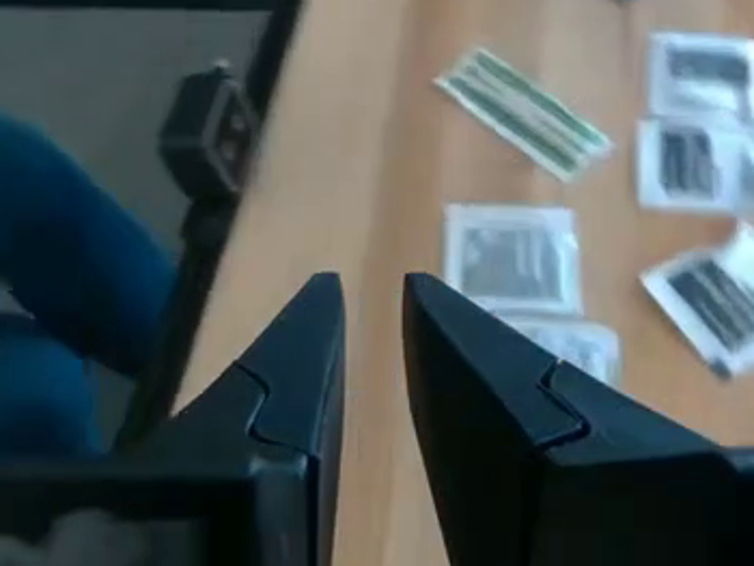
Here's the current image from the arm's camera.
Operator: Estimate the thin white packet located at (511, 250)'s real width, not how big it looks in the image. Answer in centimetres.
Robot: about 5.7 cm
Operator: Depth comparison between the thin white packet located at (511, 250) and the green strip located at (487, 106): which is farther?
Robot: the green strip
